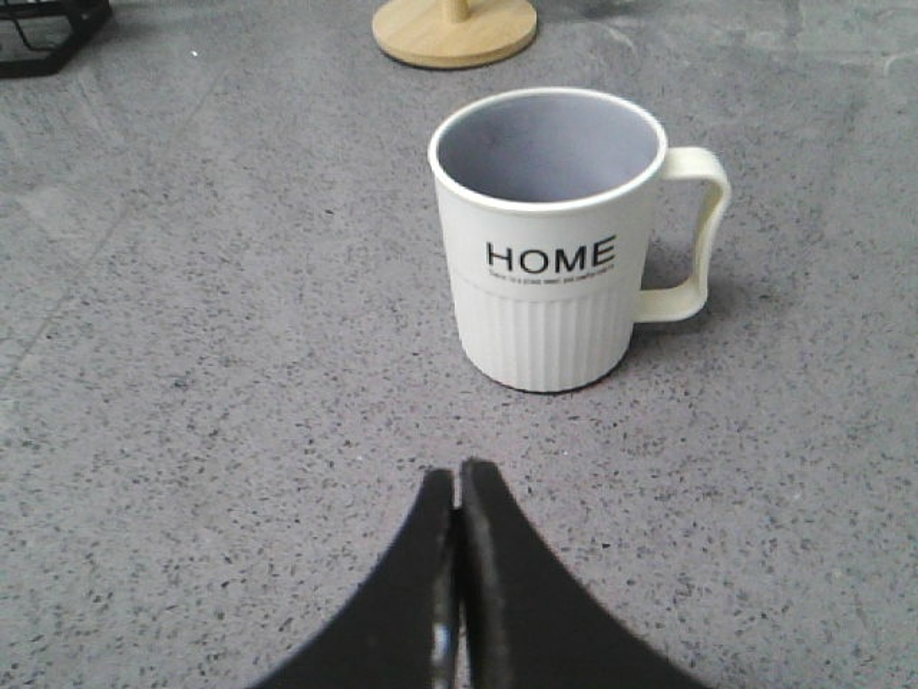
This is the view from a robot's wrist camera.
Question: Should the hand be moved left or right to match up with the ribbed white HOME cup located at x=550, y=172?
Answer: right

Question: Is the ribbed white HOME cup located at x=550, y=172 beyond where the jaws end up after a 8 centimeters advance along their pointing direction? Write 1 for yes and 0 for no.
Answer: 1

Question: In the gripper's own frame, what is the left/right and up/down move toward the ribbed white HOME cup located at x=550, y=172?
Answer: right: 3.6 centimeters, up: 2.7 centimeters

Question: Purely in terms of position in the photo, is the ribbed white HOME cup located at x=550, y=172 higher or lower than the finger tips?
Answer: higher

